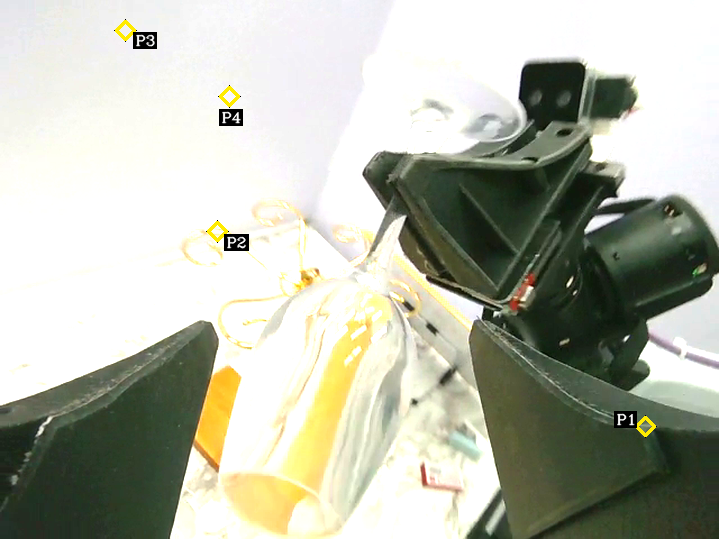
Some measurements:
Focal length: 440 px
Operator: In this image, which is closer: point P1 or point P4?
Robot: Point P1.
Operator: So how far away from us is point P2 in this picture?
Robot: 90.6 centimetres.
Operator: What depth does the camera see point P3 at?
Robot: 55.0 centimetres.
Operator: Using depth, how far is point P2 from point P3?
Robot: 41.8 centimetres.
